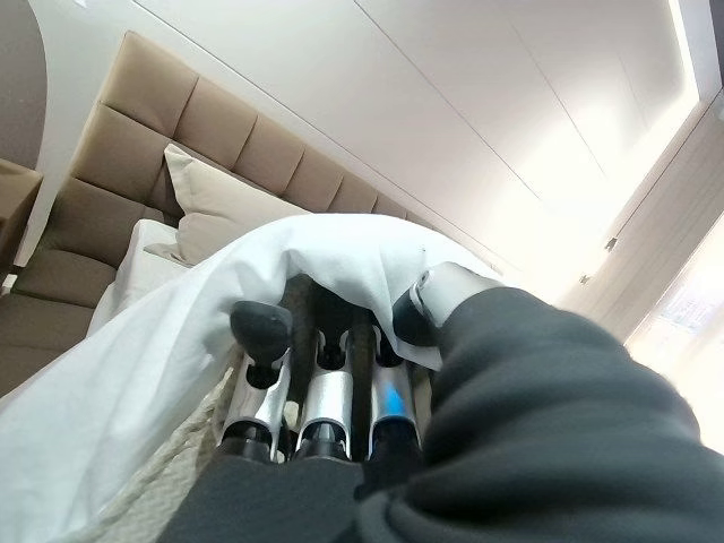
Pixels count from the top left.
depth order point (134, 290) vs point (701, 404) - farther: point (701, 404)
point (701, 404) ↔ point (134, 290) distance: 3.3 meters
